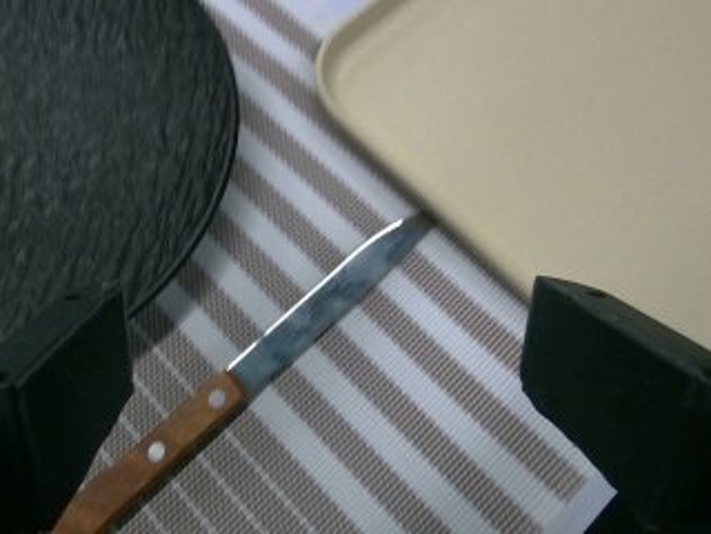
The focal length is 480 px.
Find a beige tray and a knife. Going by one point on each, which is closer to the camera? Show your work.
Beige tray: pixel (558, 116), depth ≈ 21.7 cm
Knife: pixel (127, 483), depth ≈ 16.9 cm
Depths: 16.9 < 21.7
Closer to the camera: knife
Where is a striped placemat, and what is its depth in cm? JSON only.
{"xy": [394, 439], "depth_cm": 18.1}
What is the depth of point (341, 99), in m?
0.223
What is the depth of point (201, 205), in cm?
19.5
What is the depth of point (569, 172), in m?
0.209
